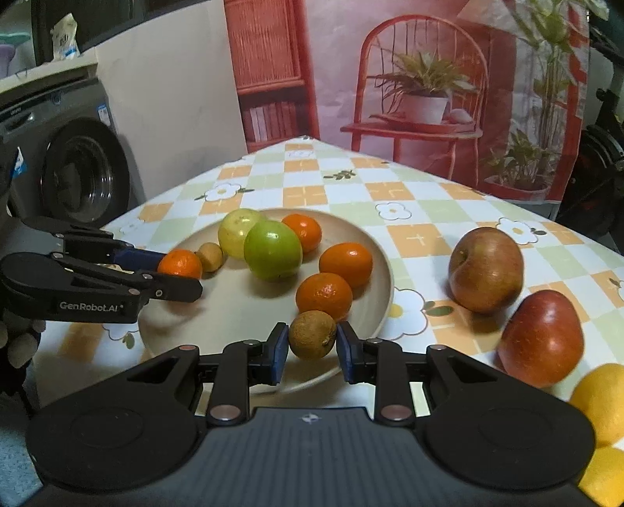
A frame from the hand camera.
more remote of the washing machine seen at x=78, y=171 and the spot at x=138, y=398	washing machine seen at x=78, y=171
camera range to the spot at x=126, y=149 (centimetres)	104.8
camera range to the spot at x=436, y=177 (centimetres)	39.7
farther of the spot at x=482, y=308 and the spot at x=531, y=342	spot at x=482, y=308
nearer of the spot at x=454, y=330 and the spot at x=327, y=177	spot at x=454, y=330
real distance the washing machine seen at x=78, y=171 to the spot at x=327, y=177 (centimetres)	110.5
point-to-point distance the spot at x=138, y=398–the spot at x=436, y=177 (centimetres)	43.9
